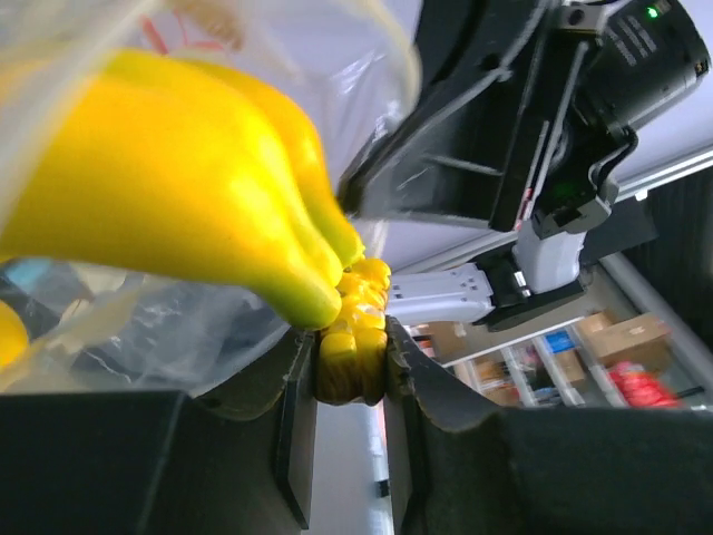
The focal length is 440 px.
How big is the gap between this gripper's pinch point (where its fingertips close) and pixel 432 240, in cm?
66.2

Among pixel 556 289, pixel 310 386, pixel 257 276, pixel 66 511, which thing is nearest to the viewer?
pixel 66 511

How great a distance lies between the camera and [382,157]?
0.146 m

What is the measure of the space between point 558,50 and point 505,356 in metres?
4.331

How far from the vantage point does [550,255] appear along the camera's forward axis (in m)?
0.422

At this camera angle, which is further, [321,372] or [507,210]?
[507,210]

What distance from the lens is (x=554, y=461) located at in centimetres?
3.2

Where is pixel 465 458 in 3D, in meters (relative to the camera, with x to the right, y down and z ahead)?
(0.012, 0.021, 0.048)

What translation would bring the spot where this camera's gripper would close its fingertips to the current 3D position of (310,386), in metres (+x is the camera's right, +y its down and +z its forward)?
(-0.010, 0.010, -0.040)

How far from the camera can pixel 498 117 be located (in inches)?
7.16

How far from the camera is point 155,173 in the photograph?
6.8 cm

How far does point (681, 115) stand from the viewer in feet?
2.230

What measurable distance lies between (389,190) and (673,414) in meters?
0.122

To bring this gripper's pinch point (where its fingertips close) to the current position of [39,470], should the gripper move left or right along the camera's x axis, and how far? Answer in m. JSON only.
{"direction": "left", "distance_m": 0.022}

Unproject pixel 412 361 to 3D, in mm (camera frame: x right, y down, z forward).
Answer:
(13, 21, 101)

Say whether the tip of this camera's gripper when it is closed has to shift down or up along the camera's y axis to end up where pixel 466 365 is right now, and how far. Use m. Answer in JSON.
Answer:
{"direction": "down", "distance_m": 0.896}

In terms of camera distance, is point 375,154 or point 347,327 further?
point 375,154

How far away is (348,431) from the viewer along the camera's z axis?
754 mm

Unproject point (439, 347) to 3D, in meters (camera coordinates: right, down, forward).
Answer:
(0.844, 0.784, 4.510)

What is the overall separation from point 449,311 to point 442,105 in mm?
357

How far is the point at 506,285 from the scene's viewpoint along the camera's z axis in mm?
514

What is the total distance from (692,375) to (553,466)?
460.0 cm

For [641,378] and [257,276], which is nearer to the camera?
[257,276]

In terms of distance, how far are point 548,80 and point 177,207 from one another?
176 mm

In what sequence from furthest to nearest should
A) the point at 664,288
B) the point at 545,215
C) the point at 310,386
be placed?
the point at 664,288
the point at 545,215
the point at 310,386

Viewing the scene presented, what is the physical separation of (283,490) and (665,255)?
460.0 cm

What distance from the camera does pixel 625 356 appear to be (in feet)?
12.587
